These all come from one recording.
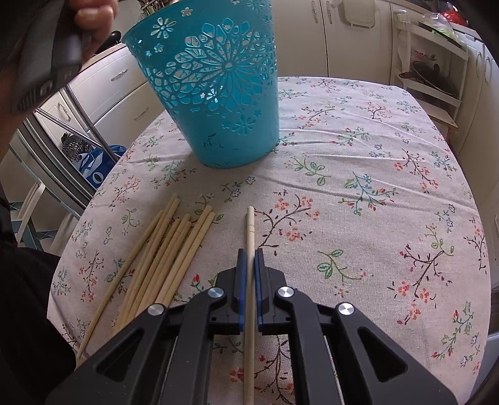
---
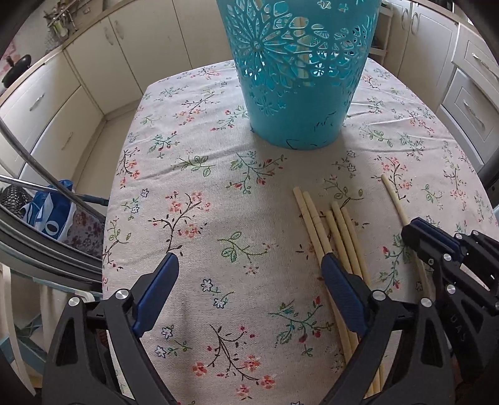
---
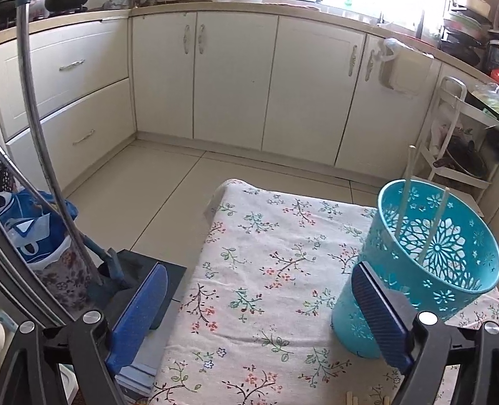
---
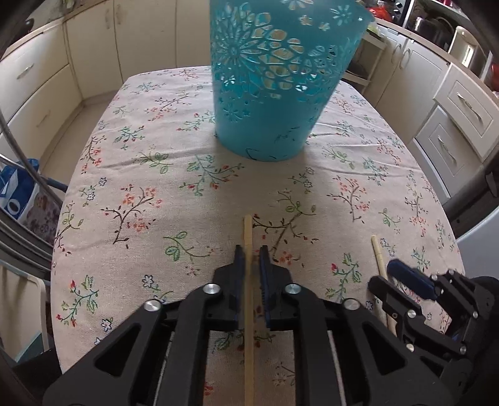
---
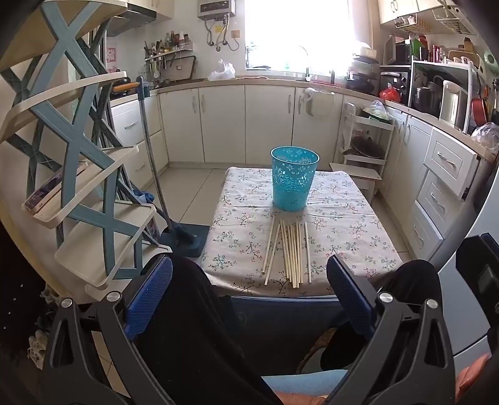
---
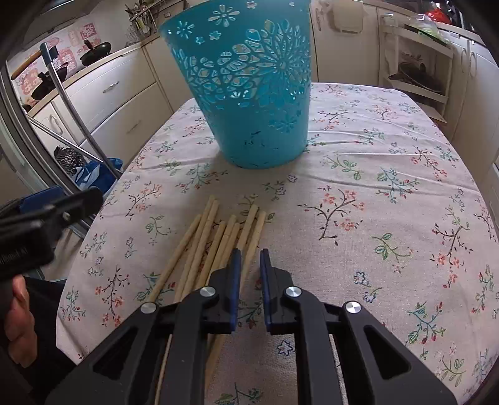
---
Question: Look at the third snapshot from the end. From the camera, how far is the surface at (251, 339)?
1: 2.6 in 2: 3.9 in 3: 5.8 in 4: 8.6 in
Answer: 2

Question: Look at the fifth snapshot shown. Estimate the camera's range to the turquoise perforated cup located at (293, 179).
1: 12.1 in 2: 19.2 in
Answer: 2

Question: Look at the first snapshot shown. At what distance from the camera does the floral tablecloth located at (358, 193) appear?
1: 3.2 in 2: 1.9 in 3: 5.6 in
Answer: 3

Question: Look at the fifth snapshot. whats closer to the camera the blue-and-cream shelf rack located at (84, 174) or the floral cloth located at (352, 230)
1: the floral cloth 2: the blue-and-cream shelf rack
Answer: 2

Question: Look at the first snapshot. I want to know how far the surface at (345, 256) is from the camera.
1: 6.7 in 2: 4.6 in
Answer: 2

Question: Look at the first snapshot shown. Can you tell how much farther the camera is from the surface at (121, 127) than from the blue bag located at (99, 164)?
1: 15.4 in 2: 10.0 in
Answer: 1

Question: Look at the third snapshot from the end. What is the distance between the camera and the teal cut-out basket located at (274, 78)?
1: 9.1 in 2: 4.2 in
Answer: 2

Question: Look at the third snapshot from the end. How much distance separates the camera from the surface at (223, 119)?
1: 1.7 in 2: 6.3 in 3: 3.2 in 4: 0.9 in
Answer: 2

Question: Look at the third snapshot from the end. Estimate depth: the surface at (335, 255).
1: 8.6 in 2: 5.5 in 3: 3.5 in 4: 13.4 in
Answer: 2

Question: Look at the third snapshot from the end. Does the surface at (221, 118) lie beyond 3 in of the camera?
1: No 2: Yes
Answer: 2

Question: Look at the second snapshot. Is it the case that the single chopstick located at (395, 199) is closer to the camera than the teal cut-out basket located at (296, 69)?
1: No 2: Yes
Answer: 1

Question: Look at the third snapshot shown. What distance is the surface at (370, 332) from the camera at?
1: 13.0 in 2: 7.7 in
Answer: 2

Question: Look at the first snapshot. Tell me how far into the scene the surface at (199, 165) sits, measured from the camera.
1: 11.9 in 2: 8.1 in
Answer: 2

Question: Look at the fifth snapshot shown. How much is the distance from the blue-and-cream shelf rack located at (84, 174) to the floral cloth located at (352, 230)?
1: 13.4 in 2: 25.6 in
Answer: 2

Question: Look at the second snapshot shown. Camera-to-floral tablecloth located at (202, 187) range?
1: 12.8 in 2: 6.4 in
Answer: 2

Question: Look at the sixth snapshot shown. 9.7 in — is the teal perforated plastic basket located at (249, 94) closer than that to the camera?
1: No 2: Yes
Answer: 2

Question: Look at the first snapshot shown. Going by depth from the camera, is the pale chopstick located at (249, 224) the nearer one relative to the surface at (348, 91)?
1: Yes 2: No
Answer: 1

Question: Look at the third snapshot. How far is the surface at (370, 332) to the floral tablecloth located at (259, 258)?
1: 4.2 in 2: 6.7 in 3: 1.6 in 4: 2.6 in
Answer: 2

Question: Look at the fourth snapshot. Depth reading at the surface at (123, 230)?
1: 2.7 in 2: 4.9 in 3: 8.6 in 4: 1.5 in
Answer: 2

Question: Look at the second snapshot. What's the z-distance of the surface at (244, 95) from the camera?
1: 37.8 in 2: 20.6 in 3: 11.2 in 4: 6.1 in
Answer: 4

